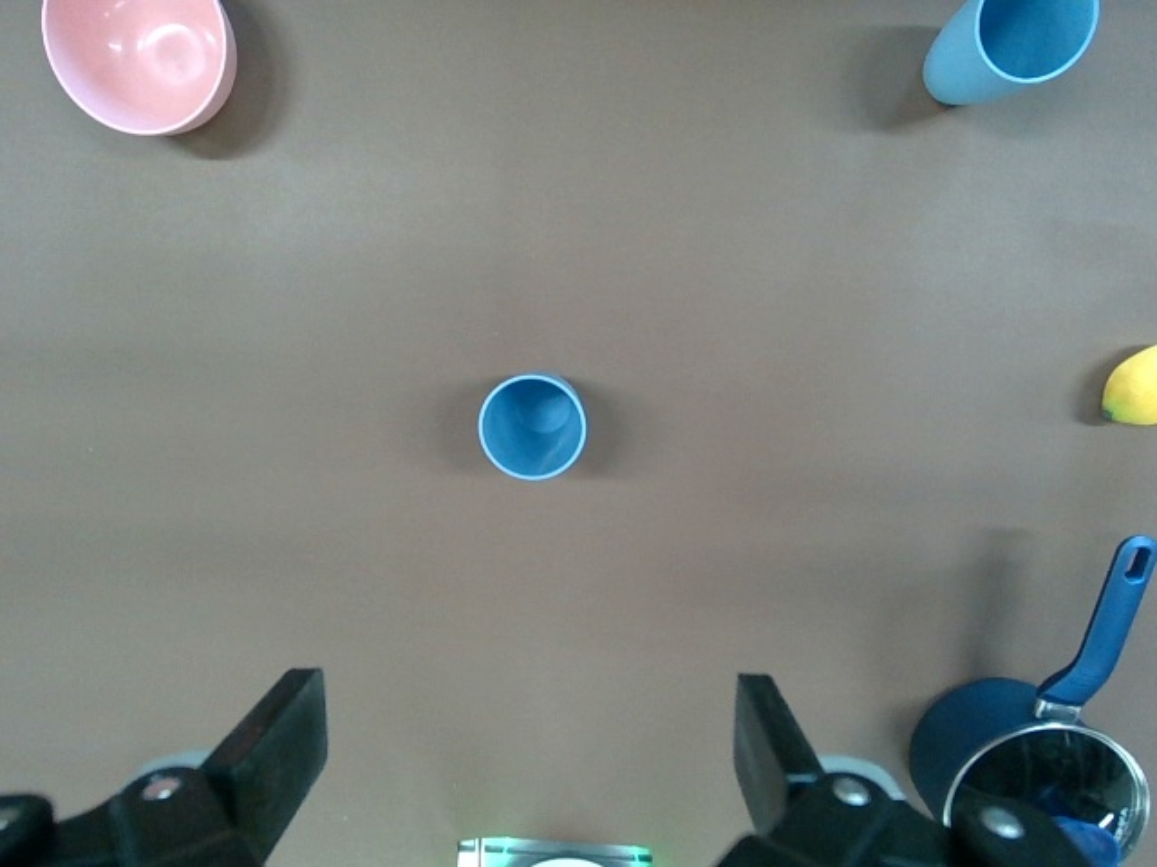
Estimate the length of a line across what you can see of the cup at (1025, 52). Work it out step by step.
Actual size ~ 10.1 cm
Opposite edges: (930, 52), (1083, 52)
Size in pixels = 1083 - 930 = 153 px
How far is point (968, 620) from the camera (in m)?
0.648
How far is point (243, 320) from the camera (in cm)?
60.5
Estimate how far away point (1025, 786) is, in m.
0.622
